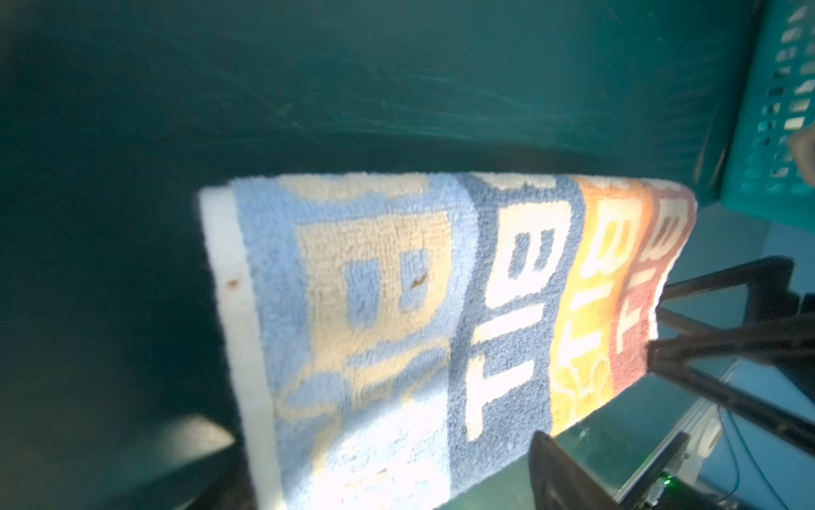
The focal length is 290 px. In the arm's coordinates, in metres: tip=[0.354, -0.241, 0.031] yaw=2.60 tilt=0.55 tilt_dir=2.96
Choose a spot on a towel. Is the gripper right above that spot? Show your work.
Towel: pixel (437, 309)
Going straight down, the gripper lands at: (401, 429)
Gap right in the image ~ 0.009 m
Gap up in the image ~ 0.040 m
Image right, in the arm's axes = (cos(yaw), sin(yaw)) = (cos(2.60), sin(2.60)) = (-0.857, 0.516)
Image up, in the arm's axes = (-sin(yaw), cos(yaw)) = (-0.516, -0.857)
Move = gap right * image right + gap up * image up = 0.009 * (-0.857, 0.516) + 0.040 * (-0.516, -0.857) = (-0.028, -0.030) m
Goal = tip + move = (0.354, -0.241) + (-0.028, -0.030) = (0.326, -0.271) m
Distance to move = sqrt((-0.028)**2 + (-0.030)**2) = 0.041 m
Lined up (within 0.02 m)? 0.041 >= 0.02, so no
